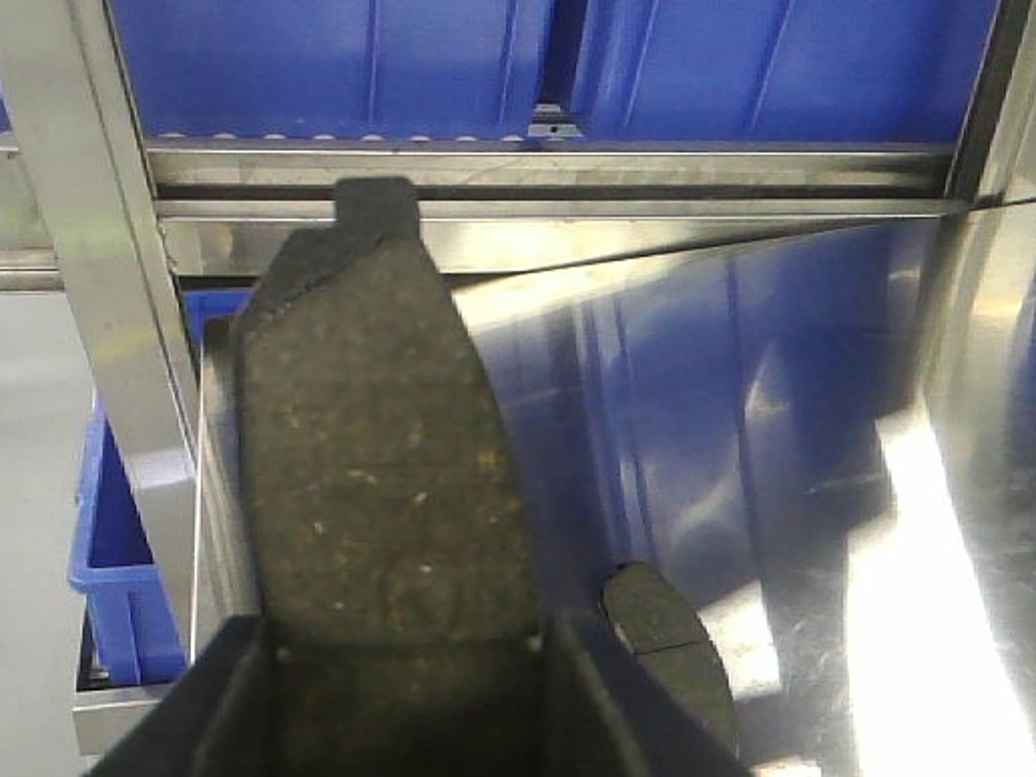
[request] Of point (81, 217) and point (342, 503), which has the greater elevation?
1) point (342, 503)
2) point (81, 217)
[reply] 1)
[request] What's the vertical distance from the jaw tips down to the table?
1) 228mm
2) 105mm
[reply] 1)
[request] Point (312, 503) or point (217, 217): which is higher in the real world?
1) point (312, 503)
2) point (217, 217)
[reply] 1)
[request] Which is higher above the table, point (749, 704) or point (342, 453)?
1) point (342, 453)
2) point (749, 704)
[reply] 1)
